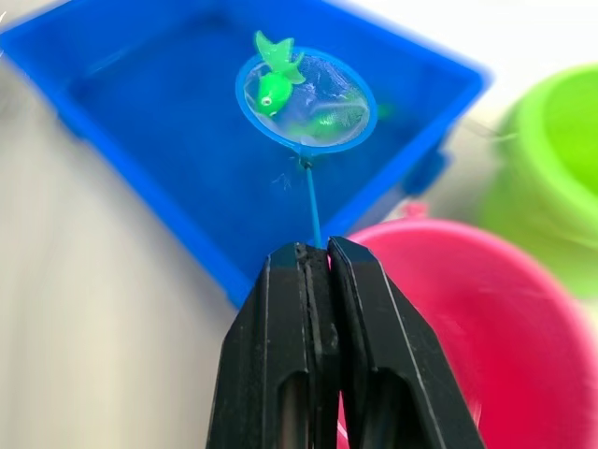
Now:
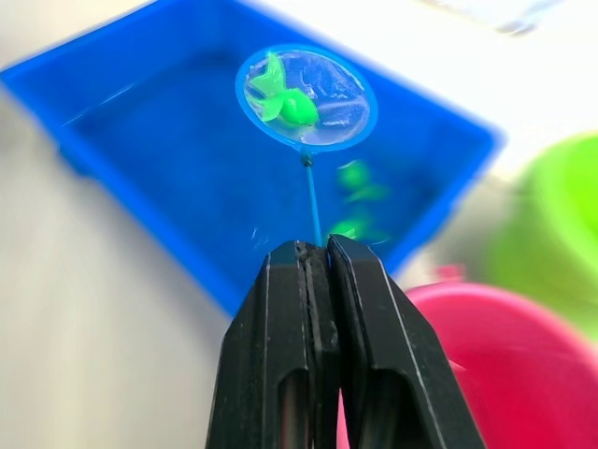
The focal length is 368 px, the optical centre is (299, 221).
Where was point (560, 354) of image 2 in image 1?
[531, 292]
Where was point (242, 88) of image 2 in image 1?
moved
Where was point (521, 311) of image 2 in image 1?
[492, 250]
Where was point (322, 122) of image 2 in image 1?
moved
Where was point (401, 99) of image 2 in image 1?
[386, 45]
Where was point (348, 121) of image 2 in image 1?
moved
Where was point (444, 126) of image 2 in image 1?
[431, 71]
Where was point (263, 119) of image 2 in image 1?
moved
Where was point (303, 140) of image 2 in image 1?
moved
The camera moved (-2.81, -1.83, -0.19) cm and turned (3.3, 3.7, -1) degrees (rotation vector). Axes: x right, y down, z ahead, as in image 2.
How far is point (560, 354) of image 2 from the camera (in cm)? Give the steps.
In image 1: (531, 292)
Lens distortion: small
With the camera's turn undone = (531, 292) rotated by (-3.3, -3.7, 1) degrees = (500, 315)
Disparity in x = 500 - 560 = -60 px
Pixels from centre = 500 - 299 = 201 px
Depth = (focal length × move right - pixels from centre × move ahead) / disparity = (368 × (-2.81) - 201 × (-0.19)) / (-60) = (-1034.08 - (-38.19)) / (-60) = -995.89 / (-60) = 16.6 cm
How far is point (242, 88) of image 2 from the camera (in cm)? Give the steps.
In image 1: it moved, so can't triangulate
Depth by eye ≈ 18.8 cm
